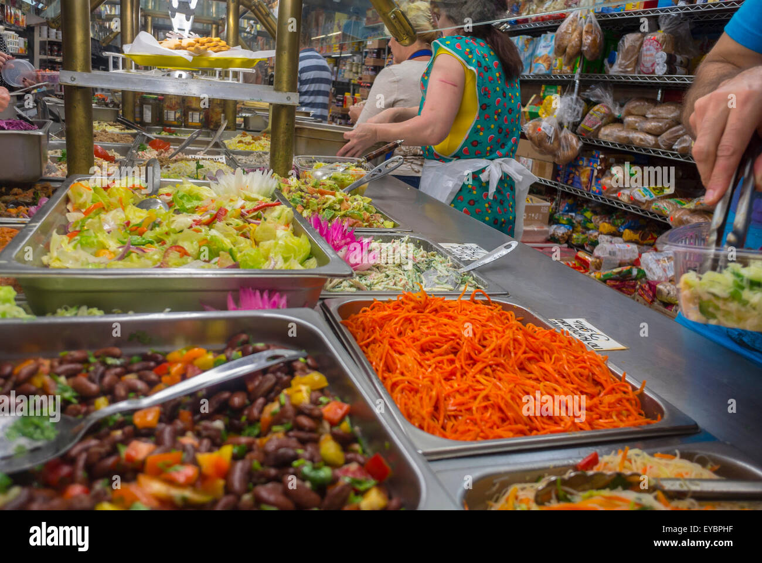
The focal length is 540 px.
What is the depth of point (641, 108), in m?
4.672
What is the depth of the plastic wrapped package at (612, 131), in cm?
484.8
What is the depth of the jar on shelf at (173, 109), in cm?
459.8
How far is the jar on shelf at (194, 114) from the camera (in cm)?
464.5
